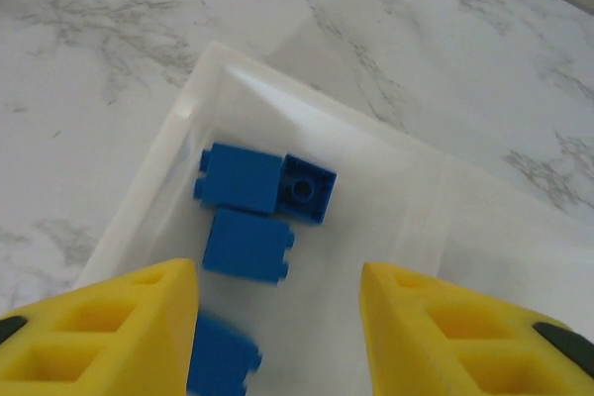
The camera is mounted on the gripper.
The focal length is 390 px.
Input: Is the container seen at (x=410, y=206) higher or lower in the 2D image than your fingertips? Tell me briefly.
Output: In the 2D image, the container seen at (x=410, y=206) appears higher than the fingertips.
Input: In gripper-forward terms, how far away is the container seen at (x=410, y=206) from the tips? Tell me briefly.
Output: Around 74 mm forward.
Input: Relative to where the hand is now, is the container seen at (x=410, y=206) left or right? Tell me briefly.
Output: It's right for the container seen at (x=410, y=206).
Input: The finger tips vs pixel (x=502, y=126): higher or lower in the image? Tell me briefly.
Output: In the image, the finger tips appear lower than pixel (x=502, y=126).
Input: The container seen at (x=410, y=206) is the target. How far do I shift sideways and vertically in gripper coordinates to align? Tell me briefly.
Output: You'd move 58 mm right and 31 mm down.
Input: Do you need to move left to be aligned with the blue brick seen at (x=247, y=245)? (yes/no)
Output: Yes
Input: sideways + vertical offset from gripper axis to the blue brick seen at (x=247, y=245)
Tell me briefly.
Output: Move the gripper 17 mm left and 62 mm down.
